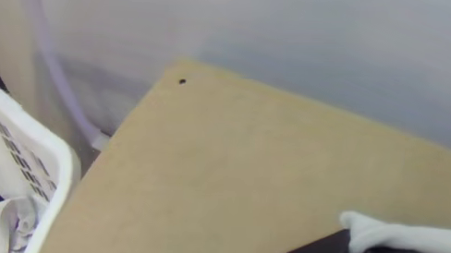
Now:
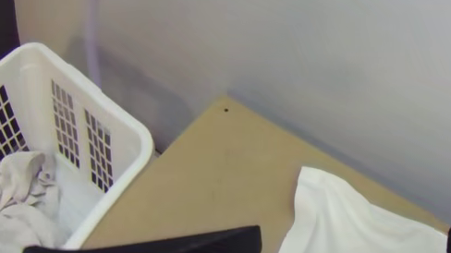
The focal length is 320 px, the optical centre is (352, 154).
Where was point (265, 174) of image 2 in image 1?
[254, 178]
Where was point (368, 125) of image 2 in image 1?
[430, 51]
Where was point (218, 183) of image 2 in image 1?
[167, 216]
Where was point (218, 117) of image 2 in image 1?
[169, 96]
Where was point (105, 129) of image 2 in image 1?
[39, 159]
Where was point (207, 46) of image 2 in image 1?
[152, 0]
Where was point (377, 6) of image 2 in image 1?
out of view
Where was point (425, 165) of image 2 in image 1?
out of view
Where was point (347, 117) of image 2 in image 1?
[390, 45]
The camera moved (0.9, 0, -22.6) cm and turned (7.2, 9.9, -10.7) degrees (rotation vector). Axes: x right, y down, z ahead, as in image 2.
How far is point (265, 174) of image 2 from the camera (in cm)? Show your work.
In image 1: (254, 178)
Lens distortion: small
Without the rotation = (254, 178) rotated by (-7.2, -9.9, 10.7) degrees = (181, 196)
Parallax in x = 181 − 265 = -84 px
Pixels from centre = 181 − 352 = -171 px
Depth = (focal length × move right − pixels from centre × move ahead) ÷ parallax = (320 × 0.9 − (-171) × (-22.6)) ÷ (-84) = (288 − 3864.6) ÷ (-84) = -3576.6 ÷ (-84) = 42.6 cm
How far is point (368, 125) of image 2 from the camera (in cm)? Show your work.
In image 1: (430, 51)
Lens distortion: too large to triangulate
Estimated depth ≈ 51.0 cm
